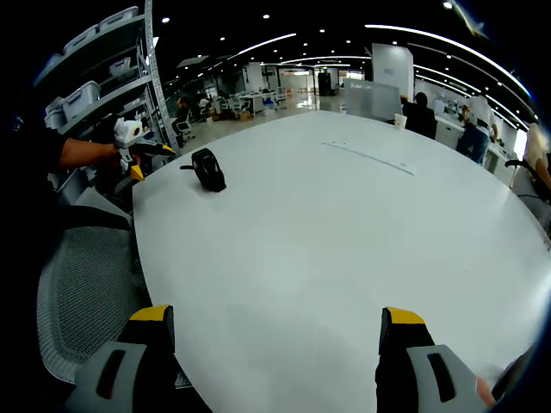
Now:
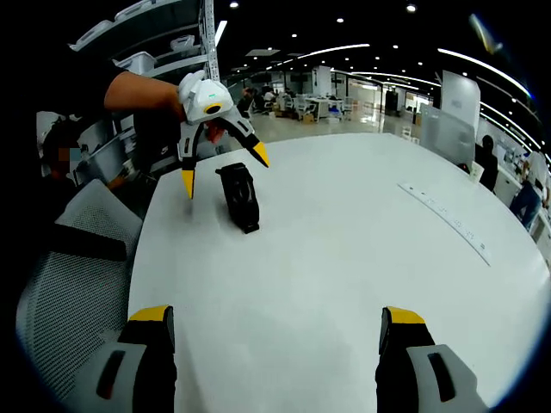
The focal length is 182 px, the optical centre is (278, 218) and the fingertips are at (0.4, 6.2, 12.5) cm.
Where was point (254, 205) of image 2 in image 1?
[220, 173]
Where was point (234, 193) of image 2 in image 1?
[205, 165]
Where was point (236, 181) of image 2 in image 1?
[205, 156]
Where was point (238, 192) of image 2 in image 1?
[208, 165]
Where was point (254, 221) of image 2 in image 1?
[222, 183]
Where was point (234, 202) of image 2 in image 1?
[206, 173]
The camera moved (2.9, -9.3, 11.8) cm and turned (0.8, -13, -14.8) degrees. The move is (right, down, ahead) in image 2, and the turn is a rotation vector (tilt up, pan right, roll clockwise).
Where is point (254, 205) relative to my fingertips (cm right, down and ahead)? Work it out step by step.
In image 1: (220, 173)
Lens distortion: too large to triangulate
Depth ≈ 27.9 cm
Right of the camera = (x - centre x) · depth / focal length = (254 - 278) · 27.9 / 182 = -3.7 cm
Down from the camera = (y - centre y) · depth / focal length = (205 - 218) · 27.9 / 182 = -2.0 cm
Offset = (right, down, depth) - fingertips = (-3.7, -2.0, 27.9) - (0.4, 6.2, 12.5) = (-4.1, -8.2, 15.4) cm
Would closing now pinch that exact spot? no
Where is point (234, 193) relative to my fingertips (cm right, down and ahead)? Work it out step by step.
In image 1: (205, 165)
Lens distortion: too large to triangulate
Depth ≈ 27.0 cm
Right of the camera ≈ -6.6 cm
Down from the camera ≈ -3.9 cm
Offset = (right, down, depth) - fingertips = (-6.6, -3.9, 27.0) - (0.4, 6.2, 12.5) = (-7.0, -10.1, 14.5) cm
Would closing now pinch that exact spot? no
